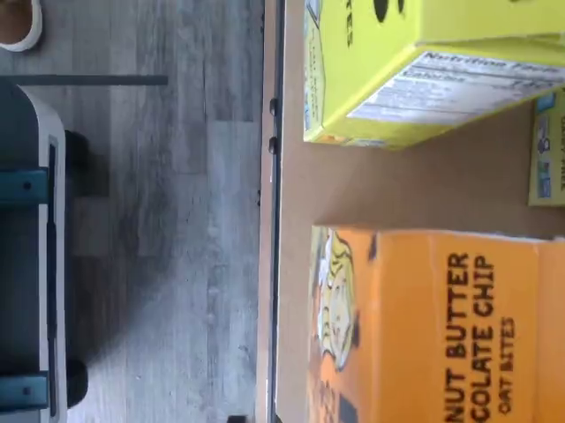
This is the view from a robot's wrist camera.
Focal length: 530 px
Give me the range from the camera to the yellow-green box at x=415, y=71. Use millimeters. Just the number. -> 133
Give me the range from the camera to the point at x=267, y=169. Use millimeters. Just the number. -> 932
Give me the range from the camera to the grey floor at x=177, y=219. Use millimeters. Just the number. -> 987
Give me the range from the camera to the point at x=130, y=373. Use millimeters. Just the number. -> 976
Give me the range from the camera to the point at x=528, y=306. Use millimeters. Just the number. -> 114
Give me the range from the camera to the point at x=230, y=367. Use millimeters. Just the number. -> 992
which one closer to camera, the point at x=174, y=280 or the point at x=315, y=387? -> point at x=315, y=387
